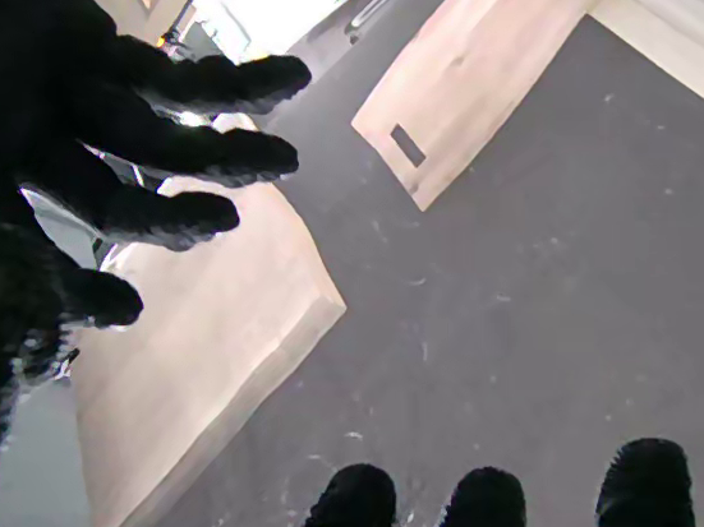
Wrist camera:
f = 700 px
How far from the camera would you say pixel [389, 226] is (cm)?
87.5cm.
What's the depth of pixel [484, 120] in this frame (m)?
It's roughly 0.821m from the lens.
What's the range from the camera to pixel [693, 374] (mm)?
Maybe 549mm.
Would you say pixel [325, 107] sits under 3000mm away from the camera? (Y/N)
Y
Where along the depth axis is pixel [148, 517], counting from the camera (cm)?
I'd say 103.3cm.
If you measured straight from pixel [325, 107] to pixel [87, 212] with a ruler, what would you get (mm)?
Estimated: 813mm.
